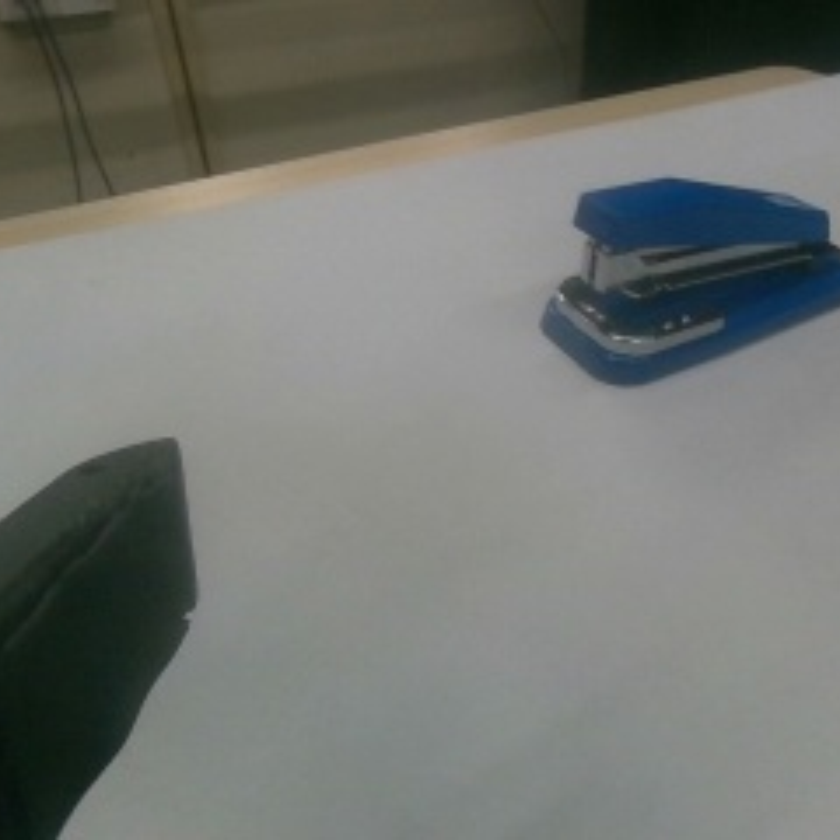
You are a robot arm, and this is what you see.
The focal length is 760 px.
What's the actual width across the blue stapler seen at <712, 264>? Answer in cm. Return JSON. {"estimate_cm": 6.6}
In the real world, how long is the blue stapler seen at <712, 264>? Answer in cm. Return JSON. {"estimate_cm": 11.6}
